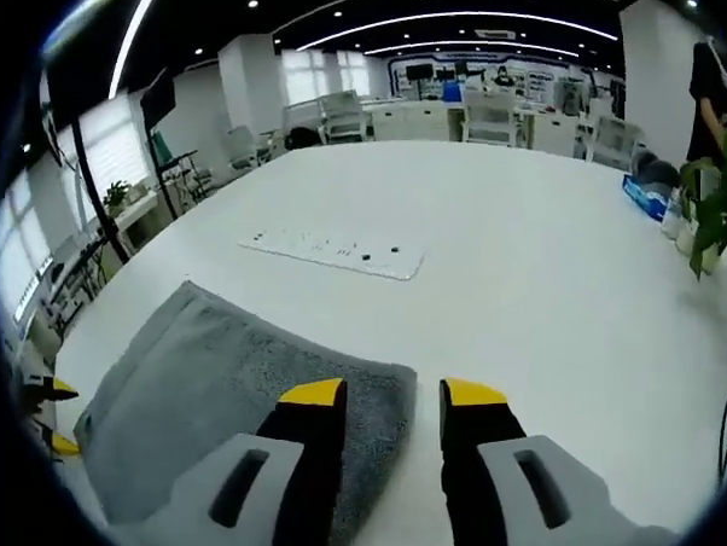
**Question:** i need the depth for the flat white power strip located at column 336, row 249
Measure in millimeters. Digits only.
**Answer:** 319

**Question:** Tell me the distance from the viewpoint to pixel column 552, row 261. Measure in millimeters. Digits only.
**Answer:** 229

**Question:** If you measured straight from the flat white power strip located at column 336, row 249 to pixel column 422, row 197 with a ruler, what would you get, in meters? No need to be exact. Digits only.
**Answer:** 0.17

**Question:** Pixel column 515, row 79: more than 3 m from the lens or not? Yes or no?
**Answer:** Yes

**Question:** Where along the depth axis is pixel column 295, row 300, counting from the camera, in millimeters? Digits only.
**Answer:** 261

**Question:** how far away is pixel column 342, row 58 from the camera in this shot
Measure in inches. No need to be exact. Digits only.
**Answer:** 182

